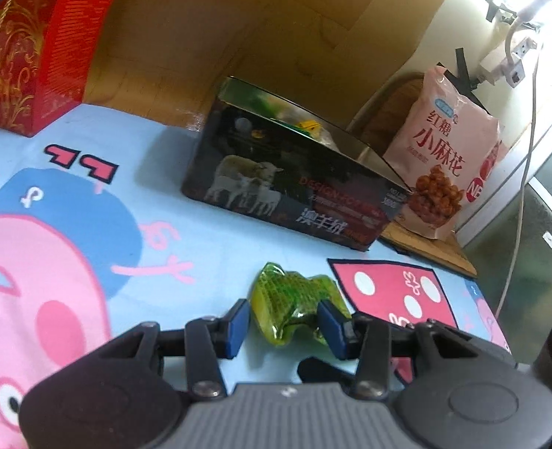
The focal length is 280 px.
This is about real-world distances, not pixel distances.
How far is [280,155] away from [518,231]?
388mm

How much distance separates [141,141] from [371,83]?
28.9 cm

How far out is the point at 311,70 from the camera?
0.986 ft

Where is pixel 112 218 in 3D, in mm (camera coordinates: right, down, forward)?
(-107, -5, 158)

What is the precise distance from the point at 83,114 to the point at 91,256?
0.626 ft

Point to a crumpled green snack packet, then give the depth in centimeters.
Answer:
(293, 306), 15.0 centimeters

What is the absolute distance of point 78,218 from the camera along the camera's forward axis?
5.61 inches

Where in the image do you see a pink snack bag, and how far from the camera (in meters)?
(444, 154), 0.320 meters

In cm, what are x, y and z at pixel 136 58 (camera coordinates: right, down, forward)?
(-16.7, -19.9, 25.2)

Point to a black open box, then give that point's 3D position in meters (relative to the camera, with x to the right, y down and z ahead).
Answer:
(300, 188), at (0.020, -0.029, 0.218)

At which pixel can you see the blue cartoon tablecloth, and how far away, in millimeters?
(193,225), 191 millimeters

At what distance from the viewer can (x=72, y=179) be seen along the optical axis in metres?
0.16

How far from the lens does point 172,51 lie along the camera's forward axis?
25.7 cm

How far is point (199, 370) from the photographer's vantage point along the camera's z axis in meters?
0.07

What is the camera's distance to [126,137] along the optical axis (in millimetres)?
227

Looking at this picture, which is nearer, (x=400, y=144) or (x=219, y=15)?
(x=219, y=15)

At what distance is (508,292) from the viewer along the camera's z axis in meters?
0.43

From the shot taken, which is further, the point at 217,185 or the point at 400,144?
the point at 400,144

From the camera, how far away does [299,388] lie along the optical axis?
0.06m

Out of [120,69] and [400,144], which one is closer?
[120,69]

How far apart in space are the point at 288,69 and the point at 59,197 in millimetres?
279
